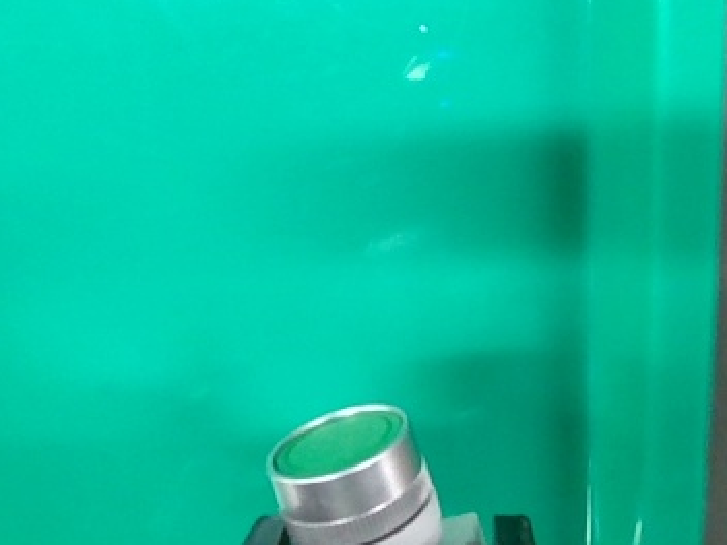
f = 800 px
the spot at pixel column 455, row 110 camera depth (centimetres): 19.3
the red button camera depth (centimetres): not in frame
